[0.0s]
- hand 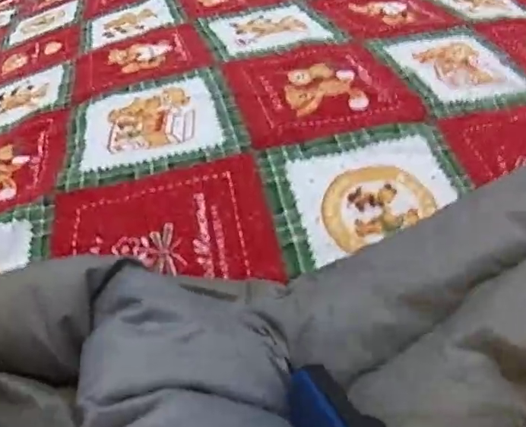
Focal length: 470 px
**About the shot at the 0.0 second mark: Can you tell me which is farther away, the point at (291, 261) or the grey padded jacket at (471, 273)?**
The point at (291, 261)

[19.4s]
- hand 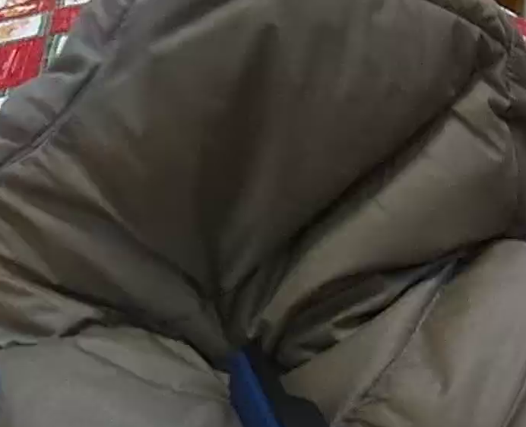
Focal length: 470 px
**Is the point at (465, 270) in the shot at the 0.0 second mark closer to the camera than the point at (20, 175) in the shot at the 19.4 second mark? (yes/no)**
No

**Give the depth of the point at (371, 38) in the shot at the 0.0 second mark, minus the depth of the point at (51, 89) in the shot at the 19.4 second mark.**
186 mm

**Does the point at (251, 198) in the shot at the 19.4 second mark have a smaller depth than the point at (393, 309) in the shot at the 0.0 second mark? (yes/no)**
Yes

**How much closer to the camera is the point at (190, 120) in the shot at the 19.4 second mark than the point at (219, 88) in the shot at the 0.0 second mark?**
158 mm

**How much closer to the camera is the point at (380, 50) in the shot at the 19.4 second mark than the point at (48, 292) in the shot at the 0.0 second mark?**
27 mm

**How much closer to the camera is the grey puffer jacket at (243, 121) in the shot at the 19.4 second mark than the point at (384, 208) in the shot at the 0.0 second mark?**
84 mm

